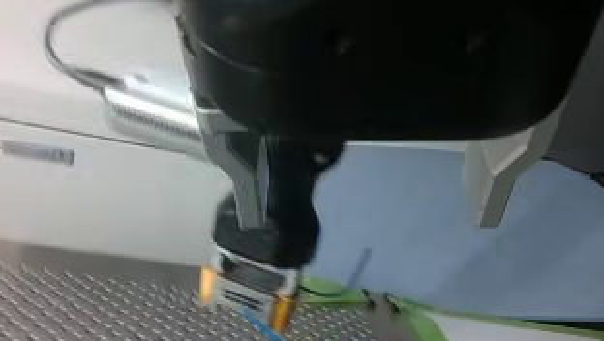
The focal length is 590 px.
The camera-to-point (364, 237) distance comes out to 856 millimetres.
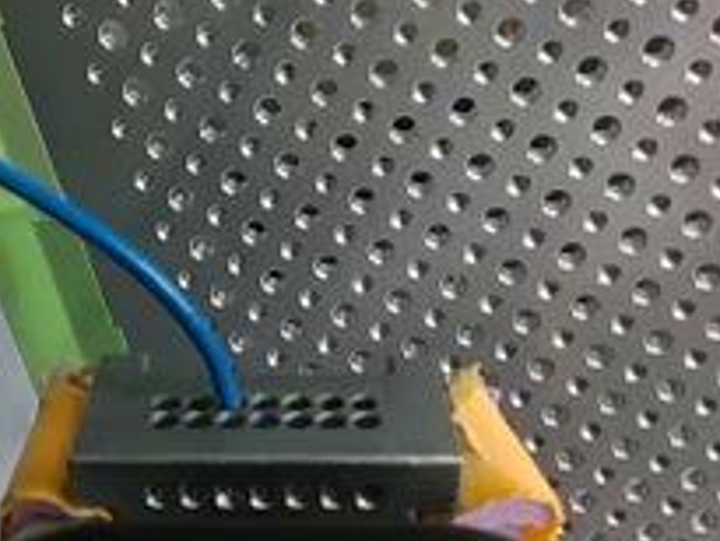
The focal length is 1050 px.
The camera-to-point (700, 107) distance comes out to 345 millimetres.
